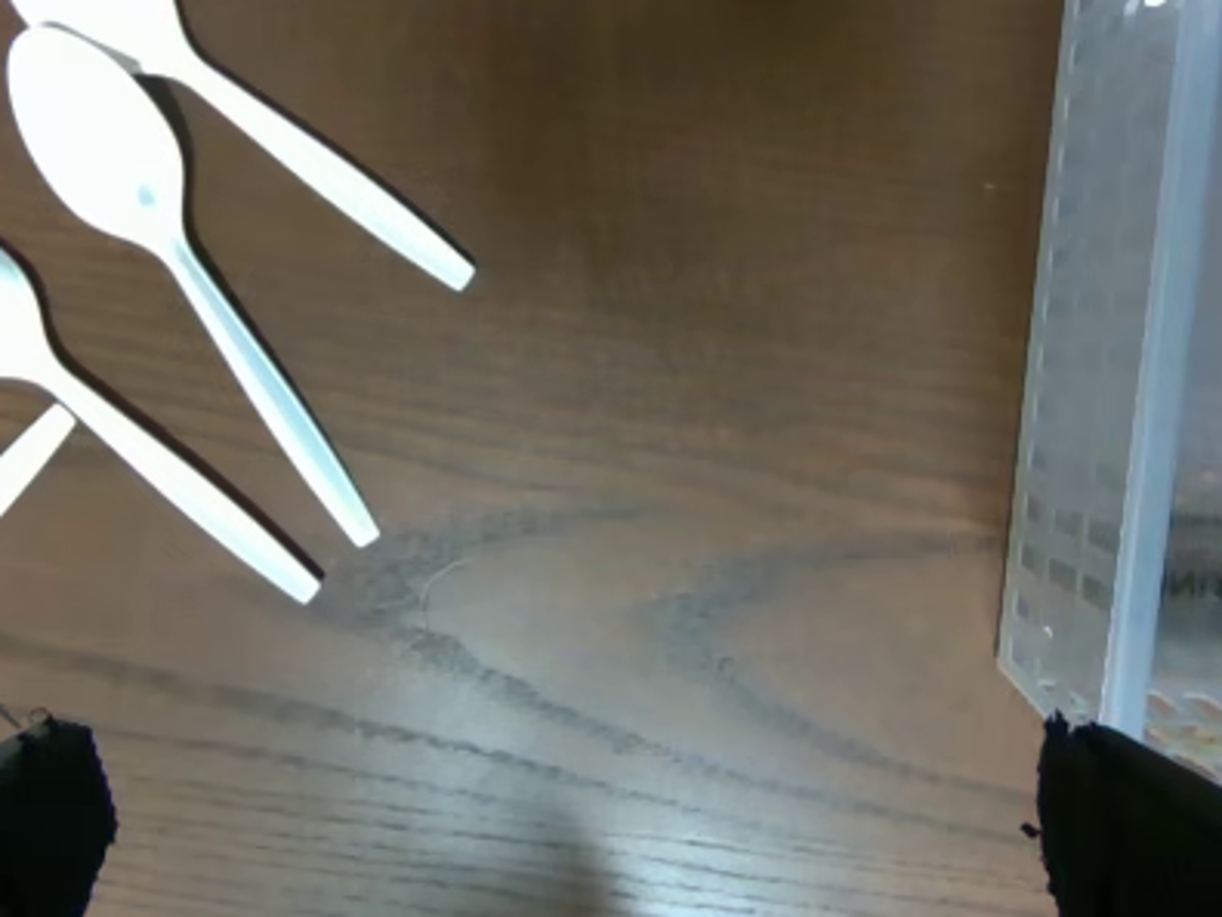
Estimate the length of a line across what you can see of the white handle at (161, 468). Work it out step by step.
Actual size ≈ 9.9 cm
Endpoints: (52, 378), (314, 594)
Size in pixels = √((314 - 52)² + (594 - 378)²) = 340 px
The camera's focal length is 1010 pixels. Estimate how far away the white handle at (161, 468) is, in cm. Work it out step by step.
Distance from the camera = focal length × actual size / size in pixels = 1010 × 9.9 / 340 = 29.4 cm
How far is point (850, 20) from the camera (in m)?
0.278
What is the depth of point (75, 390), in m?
0.290
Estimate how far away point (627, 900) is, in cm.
29.6
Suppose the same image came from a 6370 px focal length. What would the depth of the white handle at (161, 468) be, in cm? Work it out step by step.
Distance from the camera = focal length × actual size / size in pixels = 6370 × 9.9 / 340 = 185.5 cm
